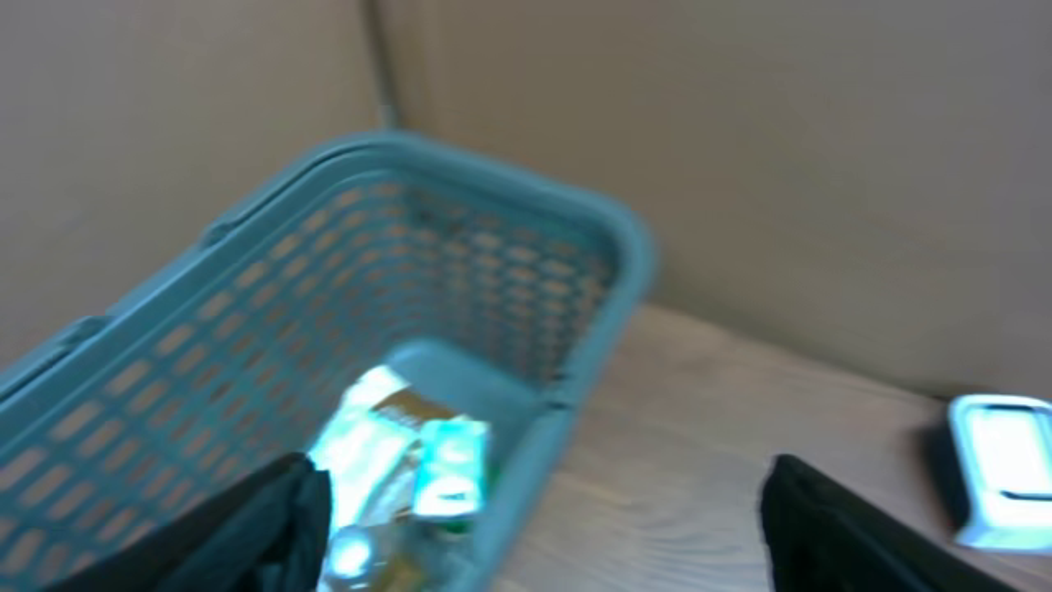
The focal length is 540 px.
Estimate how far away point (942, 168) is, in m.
0.448
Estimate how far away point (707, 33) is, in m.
0.472
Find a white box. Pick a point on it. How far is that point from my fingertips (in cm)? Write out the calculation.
Where the fingertips would meet: pixel (522, 486), depth ≈ 9.5 cm
White box: pixel (1001, 471), depth ≈ 47.4 cm
Ahead = object depth - fingertip depth = 47.4 - 9.5 = 37.9 cm
Right of the fingertips ≈ 42.6 cm
Down from the fingertips ≈ 12.2 cm
Straight-line distance = sqrt(ahead^2 + right^2 + down^2) = sqrt(37.9^2 + 42.6^2 + 12.2^2) = 58.3 cm
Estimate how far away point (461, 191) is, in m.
0.452
